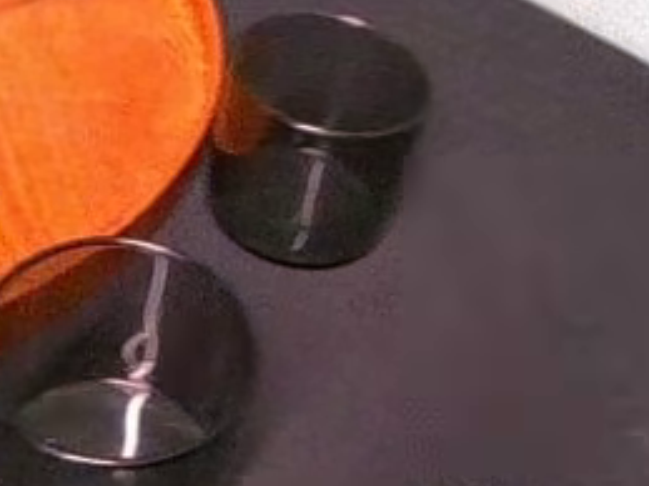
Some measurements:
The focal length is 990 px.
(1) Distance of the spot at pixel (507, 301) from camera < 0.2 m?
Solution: no
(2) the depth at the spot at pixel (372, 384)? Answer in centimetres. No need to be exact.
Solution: ~30 cm
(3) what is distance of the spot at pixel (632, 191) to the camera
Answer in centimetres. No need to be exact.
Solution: ~40 cm
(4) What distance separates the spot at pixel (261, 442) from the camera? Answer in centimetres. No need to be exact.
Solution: ~28 cm
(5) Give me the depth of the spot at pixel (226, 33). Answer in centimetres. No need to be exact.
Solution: ~42 cm
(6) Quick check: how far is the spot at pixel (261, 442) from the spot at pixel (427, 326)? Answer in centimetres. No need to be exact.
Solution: ~7 cm
